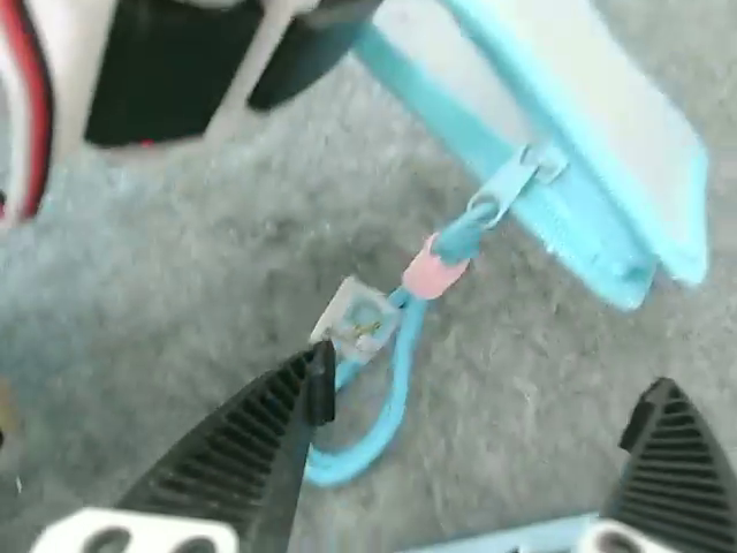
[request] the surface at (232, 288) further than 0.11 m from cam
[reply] Yes.
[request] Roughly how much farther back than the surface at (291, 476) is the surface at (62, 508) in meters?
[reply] 0.087 m.
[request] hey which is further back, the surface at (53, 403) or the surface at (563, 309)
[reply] The surface at (563, 309).
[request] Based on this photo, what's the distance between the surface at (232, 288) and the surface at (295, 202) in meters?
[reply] 0.050 m.
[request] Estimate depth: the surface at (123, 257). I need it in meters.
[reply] 0.220 m.
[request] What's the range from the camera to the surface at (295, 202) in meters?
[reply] 0.242 m.
